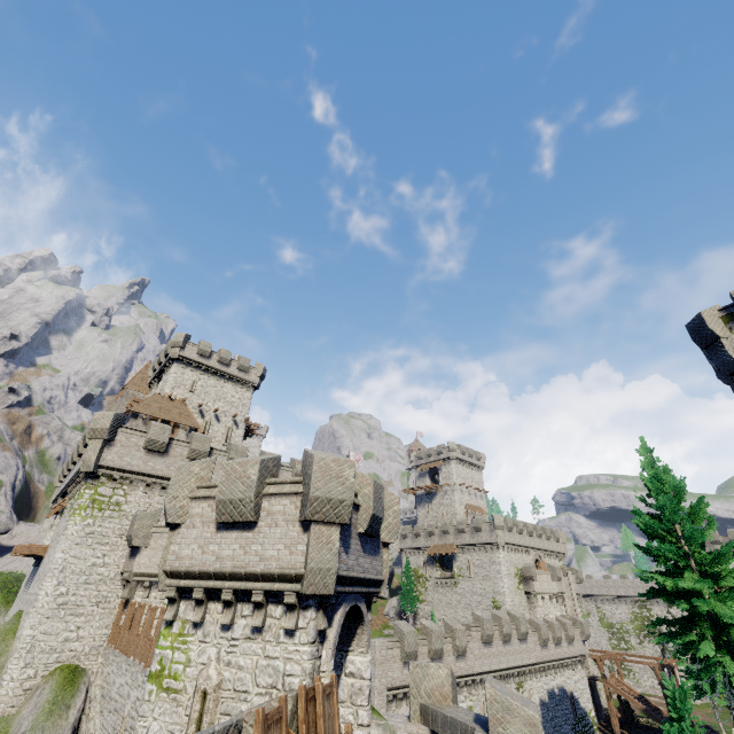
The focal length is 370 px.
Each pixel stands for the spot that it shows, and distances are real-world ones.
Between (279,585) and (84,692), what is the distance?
18901mm

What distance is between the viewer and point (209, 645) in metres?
10.2

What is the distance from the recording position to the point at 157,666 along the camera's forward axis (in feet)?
33.8

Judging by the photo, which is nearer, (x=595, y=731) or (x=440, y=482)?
(x=595, y=731)

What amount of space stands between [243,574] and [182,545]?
2512mm

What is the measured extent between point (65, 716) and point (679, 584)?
29.5 metres

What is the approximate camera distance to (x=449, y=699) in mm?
11422

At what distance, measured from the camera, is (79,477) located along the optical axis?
25.0 m

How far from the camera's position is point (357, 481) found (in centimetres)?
1308

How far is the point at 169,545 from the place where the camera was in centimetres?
1152

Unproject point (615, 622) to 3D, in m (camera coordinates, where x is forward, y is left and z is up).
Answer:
(66.88, -45.25, -46.50)

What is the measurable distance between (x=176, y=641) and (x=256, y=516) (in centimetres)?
407

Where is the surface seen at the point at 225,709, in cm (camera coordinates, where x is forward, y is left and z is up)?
(927, 358, -864)

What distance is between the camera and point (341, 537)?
35.8ft

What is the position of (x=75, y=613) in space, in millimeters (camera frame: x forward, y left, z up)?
(20719, 16478, -13888)

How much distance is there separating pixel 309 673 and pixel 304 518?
11.9 feet

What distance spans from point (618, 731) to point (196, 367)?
63915 mm

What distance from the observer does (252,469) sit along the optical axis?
11.4m

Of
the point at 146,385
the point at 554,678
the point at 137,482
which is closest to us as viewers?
the point at 137,482

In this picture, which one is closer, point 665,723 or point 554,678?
point 665,723

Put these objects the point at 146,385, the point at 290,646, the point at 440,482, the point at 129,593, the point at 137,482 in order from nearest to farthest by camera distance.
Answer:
the point at 290,646
the point at 129,593
the point at 137,482
the point at 146,385
the point at 440,482

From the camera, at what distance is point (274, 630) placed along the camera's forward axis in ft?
32.2

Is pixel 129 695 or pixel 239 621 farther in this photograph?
pixel 129 695
